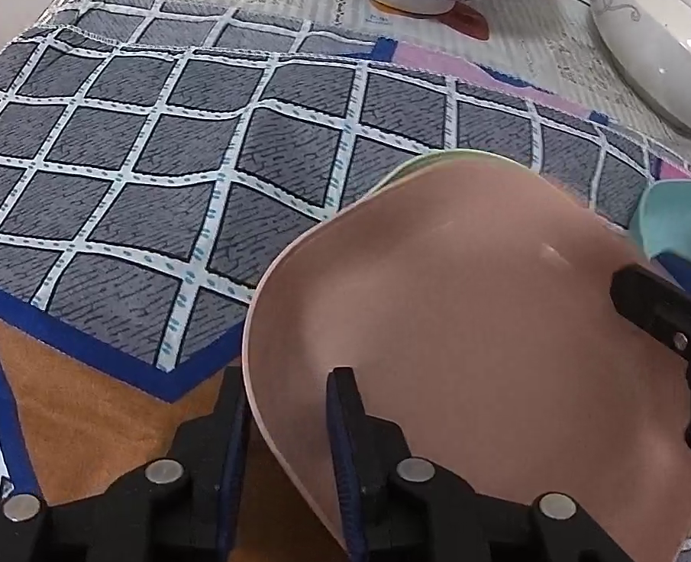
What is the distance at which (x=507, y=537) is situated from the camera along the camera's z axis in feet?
0.23

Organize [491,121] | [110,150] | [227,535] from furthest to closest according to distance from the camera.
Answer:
[491,121] → [110,150] → [227,535]

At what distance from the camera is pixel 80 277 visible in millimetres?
130

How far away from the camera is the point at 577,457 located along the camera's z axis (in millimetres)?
138

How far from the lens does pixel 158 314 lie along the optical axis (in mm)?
136

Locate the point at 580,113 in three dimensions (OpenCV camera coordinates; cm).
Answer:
(13.5, -9.1, 22.9)

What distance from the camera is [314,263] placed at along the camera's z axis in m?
0.14

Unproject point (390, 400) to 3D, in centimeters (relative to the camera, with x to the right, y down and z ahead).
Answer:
(1.4, 3.5, 13.6)

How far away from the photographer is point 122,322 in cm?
13.0

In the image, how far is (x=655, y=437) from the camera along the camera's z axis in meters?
0.14

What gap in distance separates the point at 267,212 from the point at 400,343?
0.06 metres

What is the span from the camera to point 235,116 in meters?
0.18

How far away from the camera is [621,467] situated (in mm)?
135

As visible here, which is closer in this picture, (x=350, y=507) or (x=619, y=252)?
(x=350, y=507)

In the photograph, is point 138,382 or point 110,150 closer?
point 138,382

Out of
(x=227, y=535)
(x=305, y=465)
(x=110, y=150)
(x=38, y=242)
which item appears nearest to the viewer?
(x=227, y=535)

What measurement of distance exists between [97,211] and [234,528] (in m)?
0.12

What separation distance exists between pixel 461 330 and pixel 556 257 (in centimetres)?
4.7

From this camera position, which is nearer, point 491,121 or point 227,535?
point 227,535

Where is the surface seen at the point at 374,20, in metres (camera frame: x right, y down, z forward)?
(0.021, -0.155, 0.252)

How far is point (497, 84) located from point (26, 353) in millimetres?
242

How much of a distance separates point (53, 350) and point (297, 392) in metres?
0.07

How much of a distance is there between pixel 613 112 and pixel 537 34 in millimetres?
80
